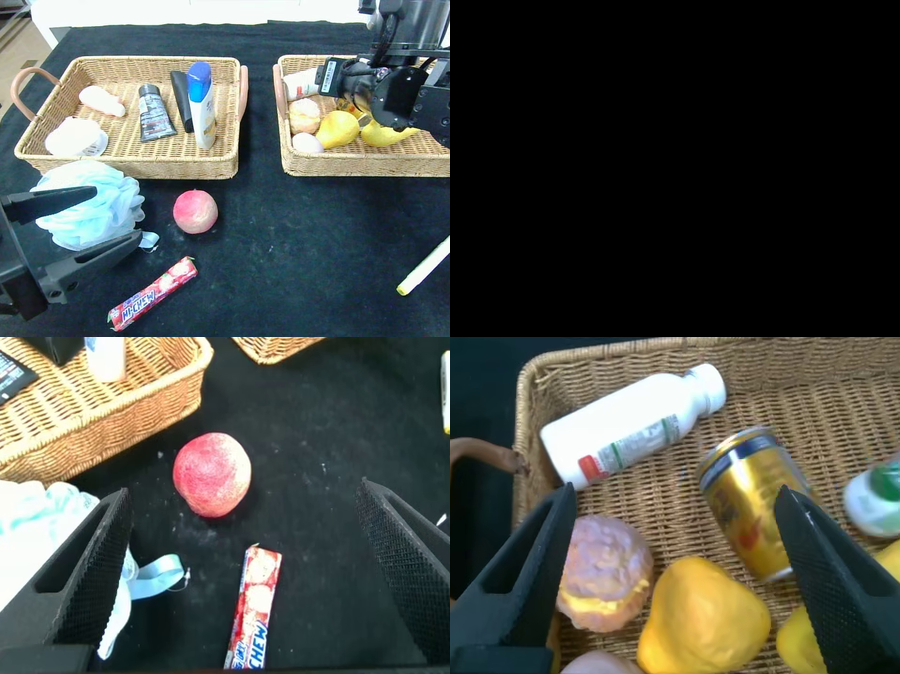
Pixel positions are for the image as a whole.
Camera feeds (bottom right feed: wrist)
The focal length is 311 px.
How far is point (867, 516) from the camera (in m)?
0.219
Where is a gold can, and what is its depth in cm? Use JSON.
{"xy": [754, 514], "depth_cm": 19.8}
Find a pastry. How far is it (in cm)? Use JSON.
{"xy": [603, 571], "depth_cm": 18.9}
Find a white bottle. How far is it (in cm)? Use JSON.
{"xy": [633, 423], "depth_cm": 23.7}
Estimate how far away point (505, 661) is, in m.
0.062
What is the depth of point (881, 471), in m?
0.211
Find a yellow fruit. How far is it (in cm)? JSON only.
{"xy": [701, 618], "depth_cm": 17.1}
